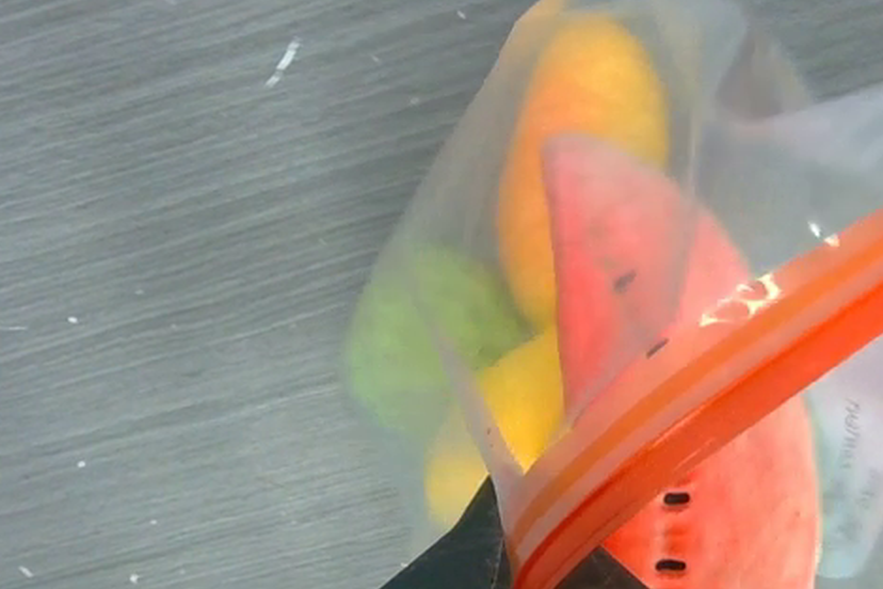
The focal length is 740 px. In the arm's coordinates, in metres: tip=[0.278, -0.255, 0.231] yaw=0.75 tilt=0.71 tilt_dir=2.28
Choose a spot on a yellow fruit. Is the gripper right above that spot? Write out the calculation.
Yellow fruit: pixel (594, 81)
Spot straight below the gripper: (510, 361)
Gap right in the picture ≈ 0.036 m
Gap up in the picture ≈ 0.125 m
Picture right, in the arm's axes = (cos(yaw), sin(yaw)) = (cos(0.75), sin(0.75)) = (0.732, 0.682)
Picture up, in the arm's axes = (-sin(yaw), cos(yaw)) = (-0.682, 0.732)
Move = gap right × picture right + gap up × picture up = 0.036 × (0.732, 0.682) + 0.125 × (-0.682, 0.732) = (-0.059, 0.116) m
New position = tip + move = (0.278, -0.255) + (-0.059, 0.116) = (0.219, -0.139) m
Distance to move = √((-0.059)² + 0.116²) = 0.130 m
Lined up (within 0.02 m)? 0.130 ≥ 0.02, so no
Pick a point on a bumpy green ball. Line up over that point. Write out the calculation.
Bumpy green ball: pixel (392, 358)
Spot straight below the gripper: (510, 361)
Gap right in the picture ≈ -0.056 m
Gap up in the picture ≈ 0.002 m
Picture right, in the arm's axes = (cos(yaw), sin(yaw)) = (cos(0.75), sin(0.75)) = (0.732, 0.682)
Picture up, in the arm's axes = (-sin(yaw), cos(yaw)) = (-0.682, 0.732)
Move = gap right × picture right + gap up × picture up = -0.056 × (0.732, 0.682) + 0.002 × (-0.682, 0.732) = (-0.042, -0.037) m
New position = tip + move = (0.278, -0.255) + (-0.042, -0.037) = (0.236, -0.292) m
Distance to move = √((-0.042)² + (-0.037)²) = 0.056 m
Lined up already (within 0.02 m)? 0.056 ≥ 0.02, so no
